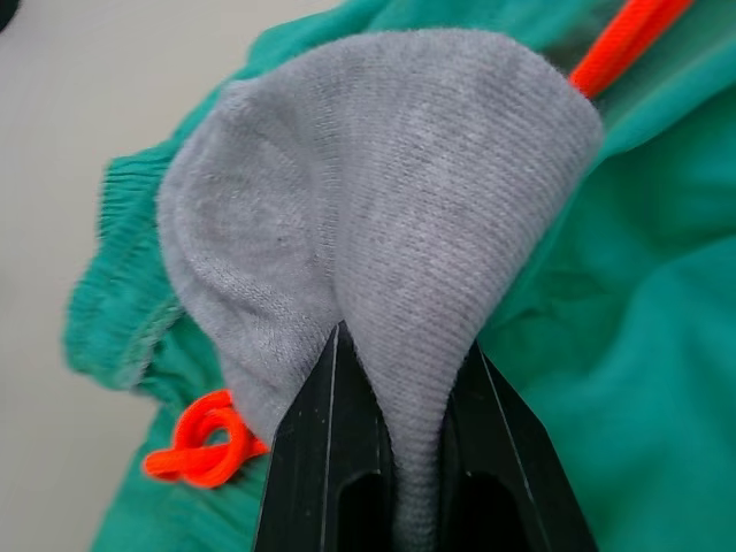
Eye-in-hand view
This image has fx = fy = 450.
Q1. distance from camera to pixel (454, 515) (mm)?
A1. 57 mm

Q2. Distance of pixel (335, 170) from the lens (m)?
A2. 0.089 m

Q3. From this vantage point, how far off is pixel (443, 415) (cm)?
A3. 6.2 cm

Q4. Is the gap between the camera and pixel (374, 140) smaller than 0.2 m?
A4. yep

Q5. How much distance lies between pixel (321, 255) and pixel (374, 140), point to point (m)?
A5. 0.035 m

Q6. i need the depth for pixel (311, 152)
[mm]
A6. 97 mm

